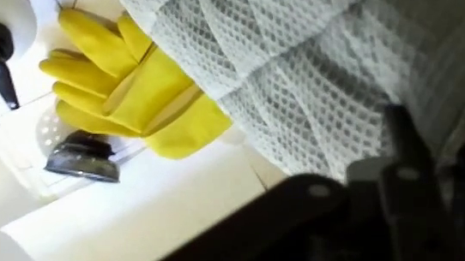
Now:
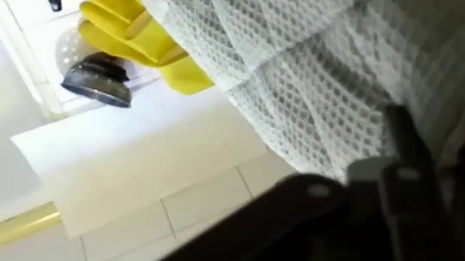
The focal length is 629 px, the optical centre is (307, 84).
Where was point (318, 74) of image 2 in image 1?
moved
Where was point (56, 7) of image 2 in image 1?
[13, 105]
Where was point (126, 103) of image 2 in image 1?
[114, 179]
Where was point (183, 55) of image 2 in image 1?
[167, 121]
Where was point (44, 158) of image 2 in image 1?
[38, 243]
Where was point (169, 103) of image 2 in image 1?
[160, 170]
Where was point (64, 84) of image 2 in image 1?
[47, 168]
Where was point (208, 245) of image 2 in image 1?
on the gripper
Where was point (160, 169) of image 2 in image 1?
[162, 237]
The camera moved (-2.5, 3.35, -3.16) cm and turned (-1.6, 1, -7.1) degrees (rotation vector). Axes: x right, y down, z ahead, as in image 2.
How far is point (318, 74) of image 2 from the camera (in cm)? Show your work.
Same point in image 1: it moved, so can't triangulate
Estimated depth ~ 18.3 cm
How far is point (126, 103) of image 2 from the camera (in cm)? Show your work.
Same point in image 1: (114, 179)
Lens distortion: small
Without the rotation = (114, 179) rotated by (1.6, -1, 7.1) degrees = (93, 136)
Shift in x = 93 - 126 = -33 px
Pixels from centre = 93 - 307 = -214 px
Depth = (focal length * move right - pixels from centre * move ahead) / shift = (629 * (-2.5) - (-214) * (-3.16)) / (-33) = (-1572.5 - 676.24) / (-33) = -2248.74 / (-33) = 68.1 cm
